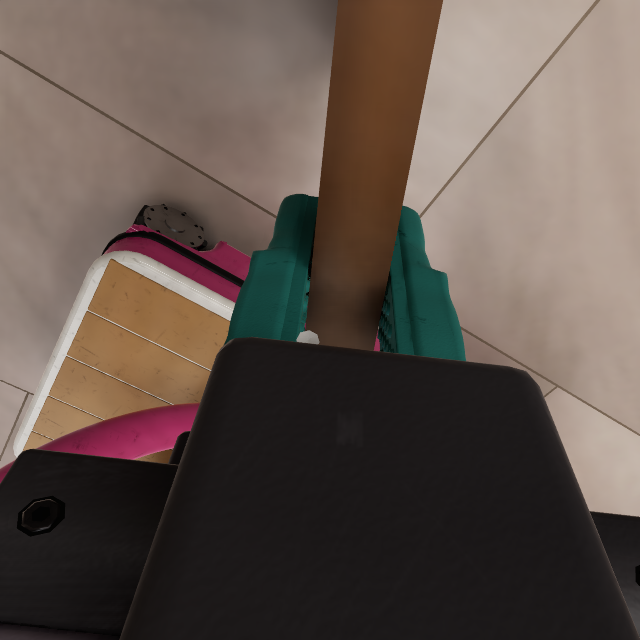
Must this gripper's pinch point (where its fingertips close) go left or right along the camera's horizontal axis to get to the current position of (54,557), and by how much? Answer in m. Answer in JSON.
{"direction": "left", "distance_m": 0.036}

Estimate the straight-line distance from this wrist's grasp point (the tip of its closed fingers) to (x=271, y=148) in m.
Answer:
0.620

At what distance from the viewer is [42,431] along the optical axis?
829 millimetres

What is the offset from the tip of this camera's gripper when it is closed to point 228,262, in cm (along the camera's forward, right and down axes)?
(58.2, -13.7, -5.1)

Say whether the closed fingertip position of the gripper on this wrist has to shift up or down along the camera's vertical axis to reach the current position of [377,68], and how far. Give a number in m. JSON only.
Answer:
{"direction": "up", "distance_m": 0.017}

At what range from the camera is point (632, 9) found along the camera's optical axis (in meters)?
0.624

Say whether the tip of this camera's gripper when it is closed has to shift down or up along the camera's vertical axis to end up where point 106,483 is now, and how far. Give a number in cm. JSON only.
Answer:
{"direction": "down", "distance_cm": 4.8}

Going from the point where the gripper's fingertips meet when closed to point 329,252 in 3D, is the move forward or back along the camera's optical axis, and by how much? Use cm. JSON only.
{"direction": "back", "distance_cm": 4.4}

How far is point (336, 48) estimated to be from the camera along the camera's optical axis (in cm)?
9.7

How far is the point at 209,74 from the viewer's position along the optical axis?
2.273 ft

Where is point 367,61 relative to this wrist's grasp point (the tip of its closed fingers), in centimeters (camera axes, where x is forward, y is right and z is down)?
(-6.8, 0.0, -1.8)

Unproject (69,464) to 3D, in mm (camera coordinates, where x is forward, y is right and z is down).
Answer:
(63, -30, 17)

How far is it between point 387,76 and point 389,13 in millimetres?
10

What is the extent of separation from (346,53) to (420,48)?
0.013 meters

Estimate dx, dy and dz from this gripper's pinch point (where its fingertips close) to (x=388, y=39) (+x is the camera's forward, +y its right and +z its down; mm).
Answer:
(-70, 4, -21)

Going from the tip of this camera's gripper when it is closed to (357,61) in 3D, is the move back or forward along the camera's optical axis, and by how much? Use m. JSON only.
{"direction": "back", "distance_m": 0.067}

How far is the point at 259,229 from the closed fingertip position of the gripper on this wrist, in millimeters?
668

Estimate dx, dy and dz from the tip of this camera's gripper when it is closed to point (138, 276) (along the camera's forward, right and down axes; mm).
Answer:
(488, -231, -24)

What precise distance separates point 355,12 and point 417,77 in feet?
0.052

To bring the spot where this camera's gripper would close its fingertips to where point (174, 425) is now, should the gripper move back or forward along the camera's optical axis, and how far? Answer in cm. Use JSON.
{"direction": "forward", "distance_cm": 40.7}
